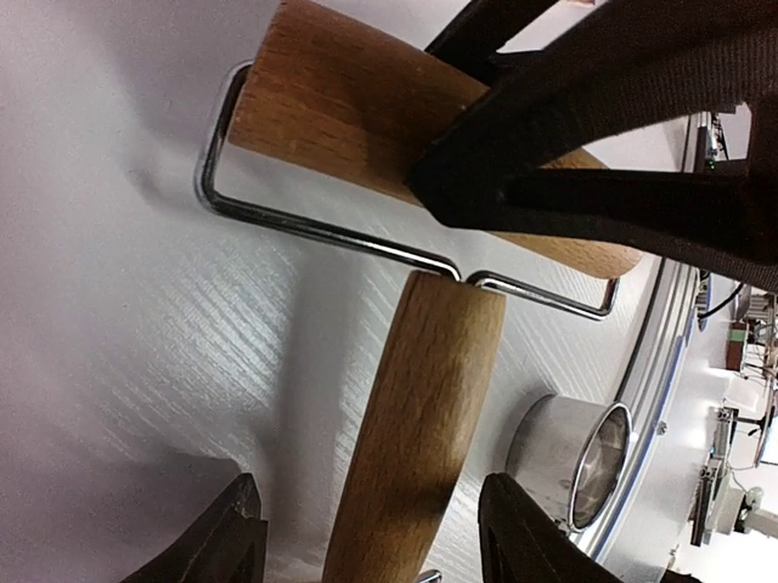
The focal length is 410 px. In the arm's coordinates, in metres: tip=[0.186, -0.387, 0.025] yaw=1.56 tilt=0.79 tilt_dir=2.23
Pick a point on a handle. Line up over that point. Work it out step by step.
Handle: at (433, 375)
Spot straight below the gripper: (379, 493)
Gap right in the image ≈ -0.001 m
Gap up in the image ≈ 0.033 m
Image right, in the arm's axes = (cos(yaw), sin(yaw)) = (cos(1.56), sin(1.56)) = (0.011, 1.000)
Image up, in the arm's axes = (-sin(yaw), cos(yaw)) = (-1.000, 0.011)
Move = gap right × image right + gap up × image up = -0.001 × (0.011, 1.000) + 0.033 × (-1.000, 0.011) = (-0.033, -0.001) m
Goal = tip + move = (0.186, -0.387) + (-0.033, -0.001) = (0.153, -0.388) m
Length of the move = √((-0.033)² + (-0.001)²) = 0.033 m
Lined up before moving (within 0.02 m)? 0.033 ≥ 0.02, so no
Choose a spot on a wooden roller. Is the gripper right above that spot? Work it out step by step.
Wooden roller: at (344, 102)
Spot straight below the gripper: (379, 493)
Gap right in the image ≈ -0.026 m
Gap up in the image ≈ 0.080 m
Image right, in the arm's axes = (cos(yaw), sin(yaw)) = (cos(1.56), sin(1.56)) = (0.011, 1.000)
Image up, in the arm's axes = (-sin(yaw), cos(yaw)) = (-1.000, 0.011)
Move = gap right × image right + gap up × image up = -0.026 × (0.011, 1.000) + 0.080 × (-1.000, 0.011) = (-0.080, -0.025) m
Goal = tip + move = (0.186, -0.387) + (-0.080, -0.025) = (0.106, -0.412) m
Length of the move = √((-0.080)² + (-0.025)²) = 0.084 m
Lined up (within 0.02 m)? 0.084 ≥ 0.02, so no
